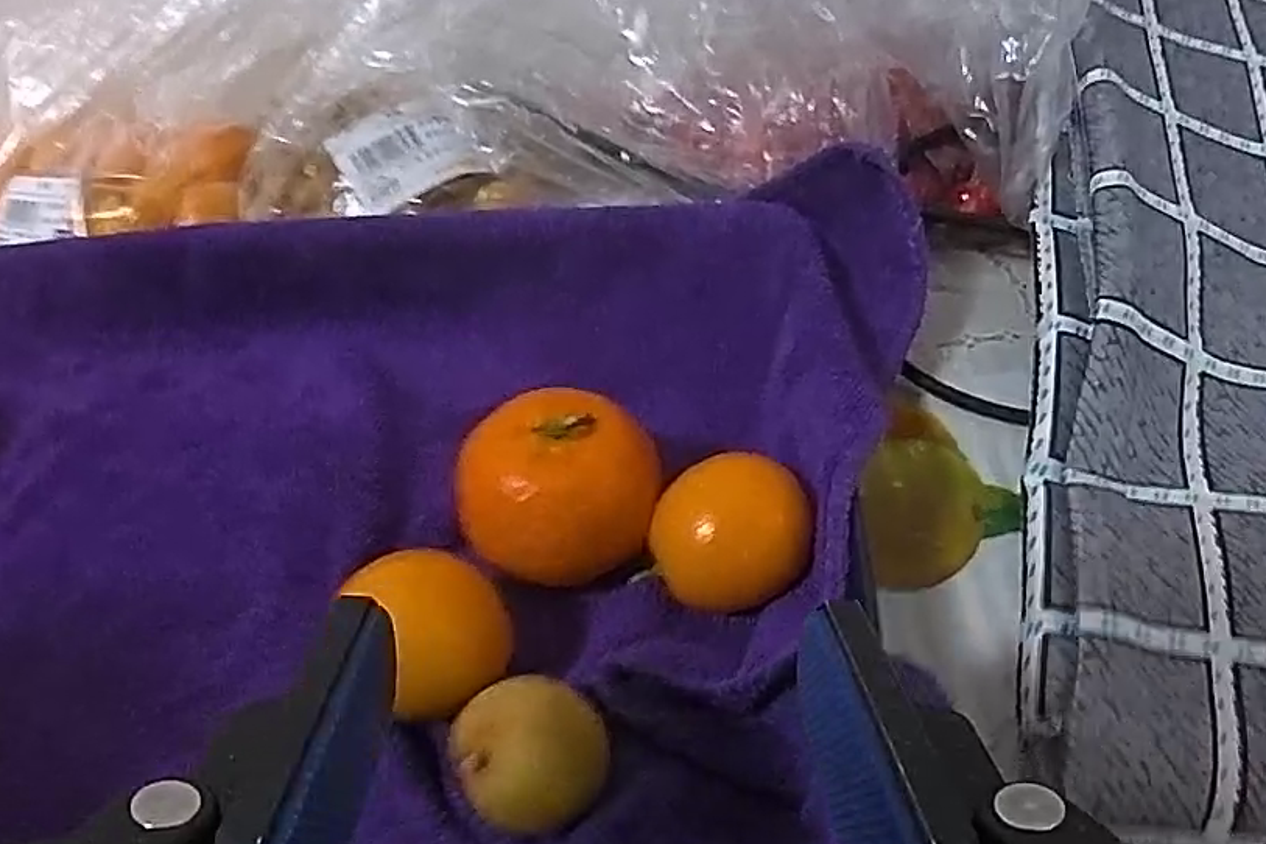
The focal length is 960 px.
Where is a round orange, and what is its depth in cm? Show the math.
Pixel: (556, 472)
Edges: (457, 461), (653, 510)
Size in the image = √((653 - 457)² + (510 - 461)²) = 202 px
Actual size ≈ 4.2 cm
Depth = focal length · actual size / size in the image = 960 · 4.2 / 202 = 20.0 cm
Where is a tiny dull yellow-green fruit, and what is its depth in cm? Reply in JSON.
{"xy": [530, 746], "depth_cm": 15.0}
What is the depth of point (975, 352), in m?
0.260
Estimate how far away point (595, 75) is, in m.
0.307
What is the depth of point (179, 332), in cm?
28.5
